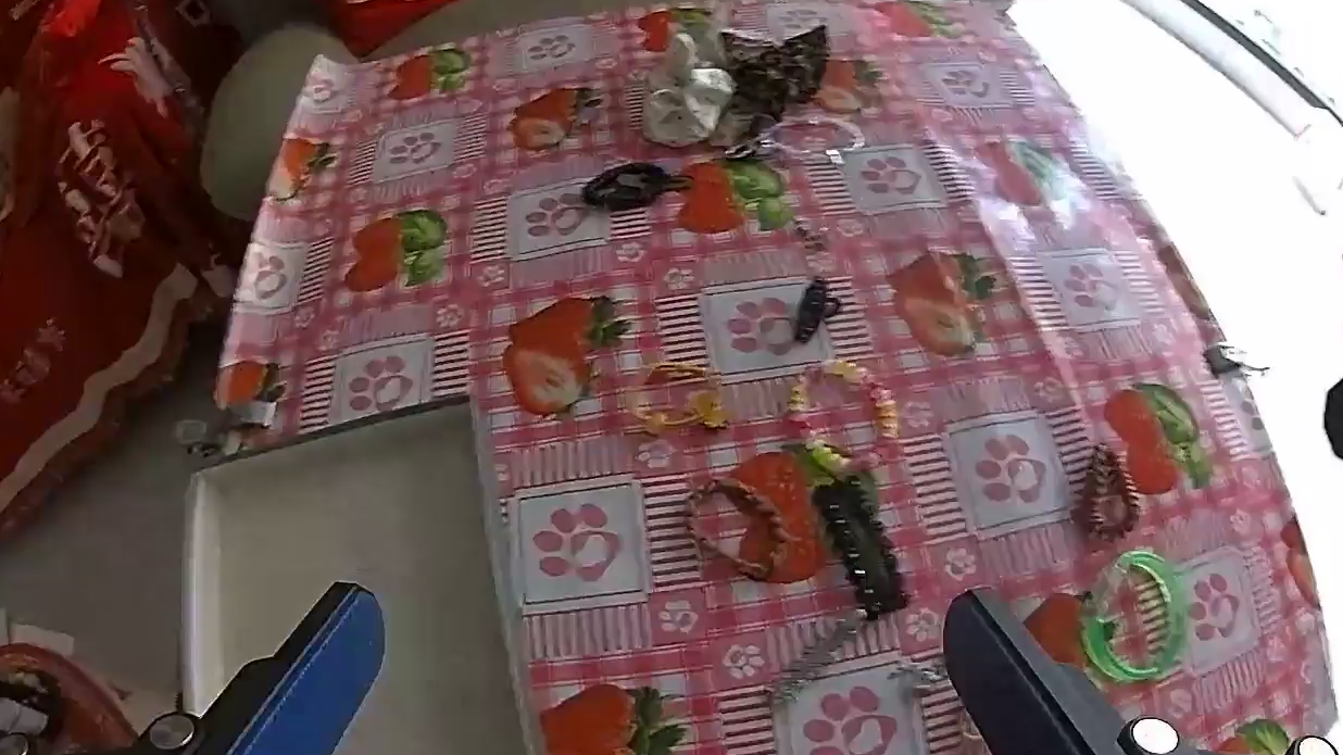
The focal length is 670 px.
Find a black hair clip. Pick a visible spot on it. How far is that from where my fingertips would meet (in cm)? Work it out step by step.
Where the fingertips would meet: pixel (658, 572), depth: about 13.1 cm
Black hair clip: pixel (625, 186), depth: about 47.4 cm
Forward = object depth - fingertip depth = 47.4 - 13.1 = 34.3 cm
Right of the fingertips: about -2.5 cm
Down from the fingertips: about -18.9 cm
Straight-line distance = sqrt(forward^2 + right^2 + down^2) = sqrt(34.3^2 + (-2.5)^2 + (-18.9)^2) = 39.2 cm
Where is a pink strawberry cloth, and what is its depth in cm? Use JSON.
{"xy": [1053, 299], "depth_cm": 41.1}
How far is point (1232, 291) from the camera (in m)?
1.087
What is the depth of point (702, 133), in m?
0.490
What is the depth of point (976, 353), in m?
0.395
